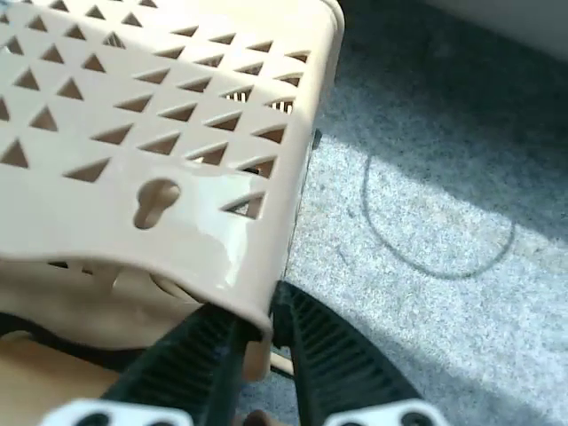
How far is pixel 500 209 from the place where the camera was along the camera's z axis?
0.799 ft

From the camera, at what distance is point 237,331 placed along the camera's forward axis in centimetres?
10.5

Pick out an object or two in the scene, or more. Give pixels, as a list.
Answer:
- thin cable (456, 277)

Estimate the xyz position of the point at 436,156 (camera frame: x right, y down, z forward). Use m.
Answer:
(0.090, -0.036, 0.254)

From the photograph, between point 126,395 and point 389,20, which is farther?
point 389,20

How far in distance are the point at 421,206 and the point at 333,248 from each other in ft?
0.201

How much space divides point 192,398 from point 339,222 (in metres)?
0.158

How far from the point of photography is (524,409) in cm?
19.7

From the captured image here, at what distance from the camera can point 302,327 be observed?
10.2cm

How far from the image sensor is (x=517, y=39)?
0.306 meters

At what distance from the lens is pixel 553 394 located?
0.662 feet

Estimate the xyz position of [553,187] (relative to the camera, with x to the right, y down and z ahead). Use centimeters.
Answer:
(16.4, -1.6, 25.4)

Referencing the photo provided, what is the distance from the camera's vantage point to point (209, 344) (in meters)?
0.096

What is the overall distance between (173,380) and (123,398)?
0.010 metres

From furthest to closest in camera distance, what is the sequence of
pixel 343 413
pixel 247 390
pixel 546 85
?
pixel 546 85
pixel 247 390
pixel 343 413

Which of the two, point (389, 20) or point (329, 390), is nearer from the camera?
point (329, 390)

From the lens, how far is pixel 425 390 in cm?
19.6

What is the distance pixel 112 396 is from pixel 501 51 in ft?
1.089
